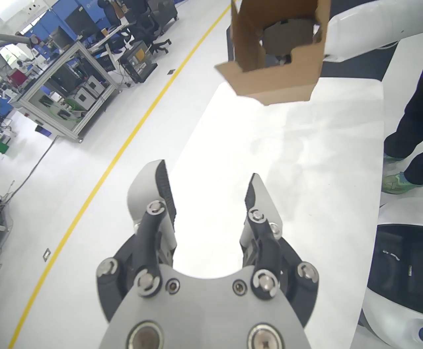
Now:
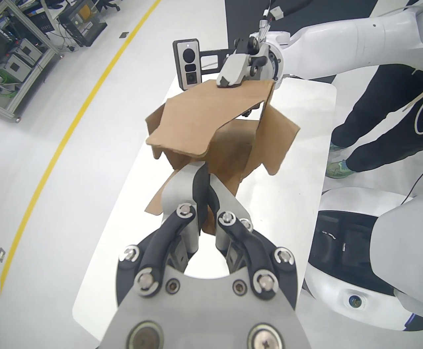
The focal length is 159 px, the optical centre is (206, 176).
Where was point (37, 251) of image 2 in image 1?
[78, 253]
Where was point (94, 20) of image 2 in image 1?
[147, 62]
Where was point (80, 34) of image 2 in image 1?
[135, 72]
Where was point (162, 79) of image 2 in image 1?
[202, 104]
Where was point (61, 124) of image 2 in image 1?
[115, 144]
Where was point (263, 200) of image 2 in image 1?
[311, 194]
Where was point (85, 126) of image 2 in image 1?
[134, 146]
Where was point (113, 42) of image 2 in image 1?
[162, 78]
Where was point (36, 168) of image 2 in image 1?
[90, 179]
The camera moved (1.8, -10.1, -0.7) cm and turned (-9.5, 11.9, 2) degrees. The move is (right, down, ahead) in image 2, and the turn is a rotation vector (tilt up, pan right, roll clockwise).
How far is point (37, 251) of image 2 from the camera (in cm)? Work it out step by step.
In image 1: (78, 253)
Lens distortion: too large to triangulate
Depth ≈ 130.5 cm
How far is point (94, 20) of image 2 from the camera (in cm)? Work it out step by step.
In image 1: (147, 62)
Lens distortion: too large to triangulate
Depth ≈ 197.0 cm
